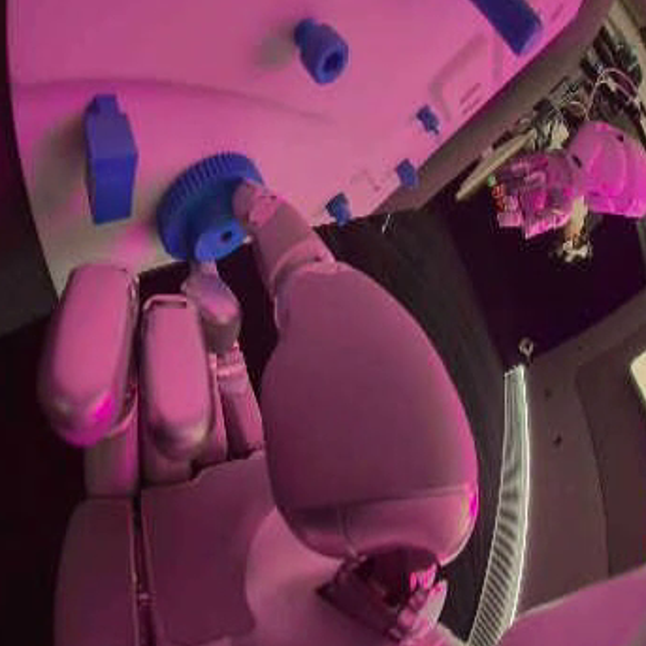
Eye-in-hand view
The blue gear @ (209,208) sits 0.099 m from the camera.
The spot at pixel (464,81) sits 0.152 m from the camera.
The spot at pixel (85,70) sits 0.028 m from the camera.
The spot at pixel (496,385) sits 2.153 m from the camera.
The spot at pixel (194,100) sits 0.063 m from the camera.
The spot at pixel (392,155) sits 0.228 m from the camera.
